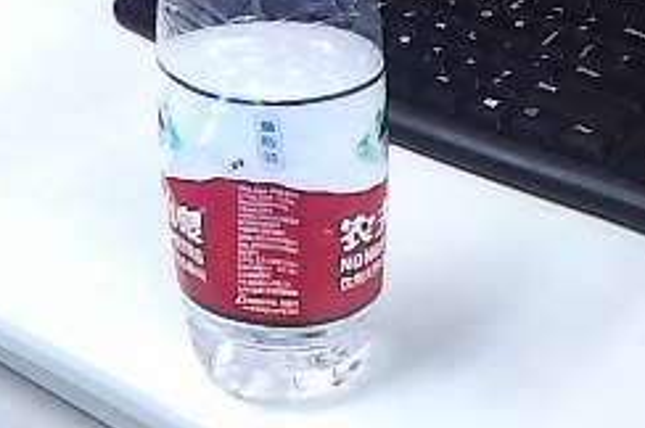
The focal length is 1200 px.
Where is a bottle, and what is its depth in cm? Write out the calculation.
Position in the image: (273, 107)
Endpoints: (163, 71), (382, 63)
Apparent size = √((382 - 163)² + (71 - 63)²) = 219 px
Actual size ≈ 6.8 cm
Distance = focal length × actual size / apparent size = 1200 × 6.8 / 219 = 37.3 cm
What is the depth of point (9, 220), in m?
0.52
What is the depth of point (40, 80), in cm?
61.5
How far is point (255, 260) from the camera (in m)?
0.39
